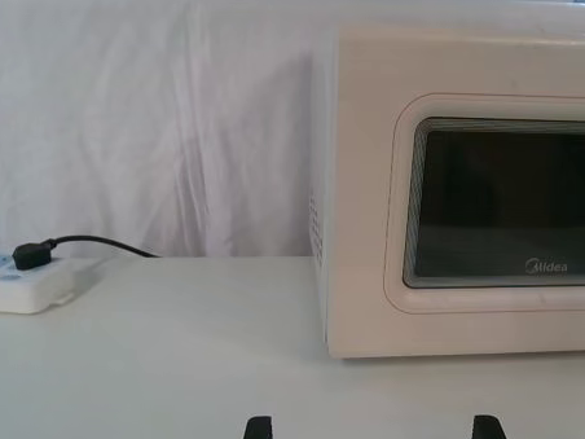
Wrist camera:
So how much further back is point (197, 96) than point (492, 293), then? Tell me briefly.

26.8 centimeters behind.

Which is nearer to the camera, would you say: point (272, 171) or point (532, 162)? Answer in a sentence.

Point (532, 162) is closest.

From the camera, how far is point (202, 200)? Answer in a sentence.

It's about 67.3 centimeters away.

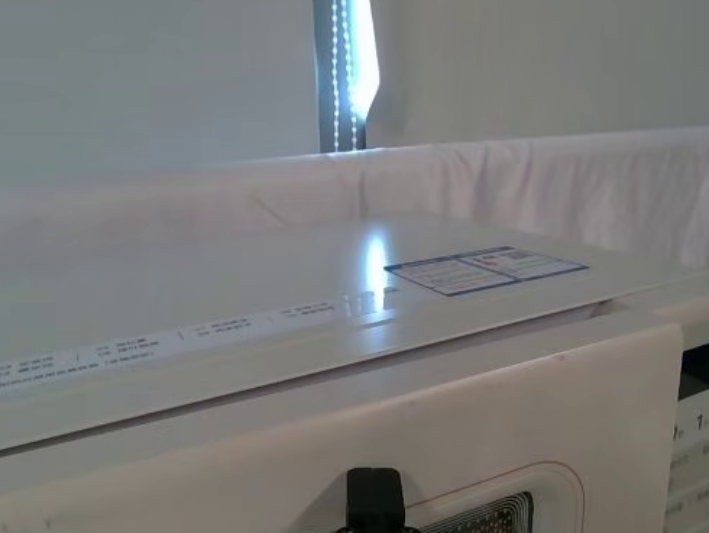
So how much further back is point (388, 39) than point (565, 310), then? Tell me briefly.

53.0 centimeters behind.

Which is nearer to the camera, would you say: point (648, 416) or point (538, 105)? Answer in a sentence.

Point (648, 416) is closest.

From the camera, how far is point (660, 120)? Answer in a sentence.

It's about 98.1 centimeters away.

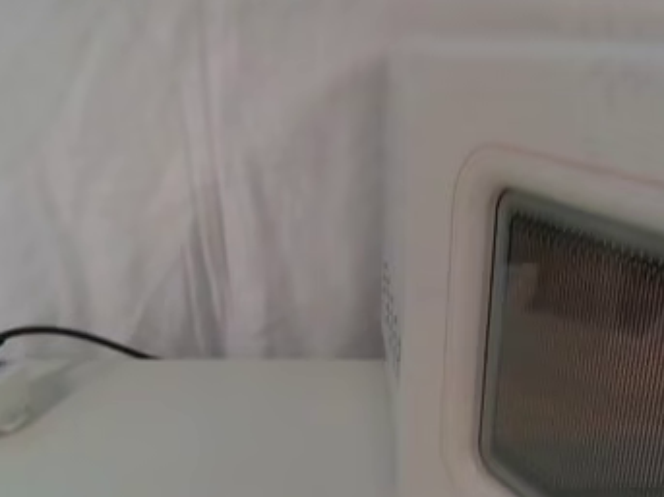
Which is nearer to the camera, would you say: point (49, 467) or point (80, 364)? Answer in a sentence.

Point (49, 467) is closest.

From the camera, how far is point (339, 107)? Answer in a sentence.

It's about 64.5 centimeters away.

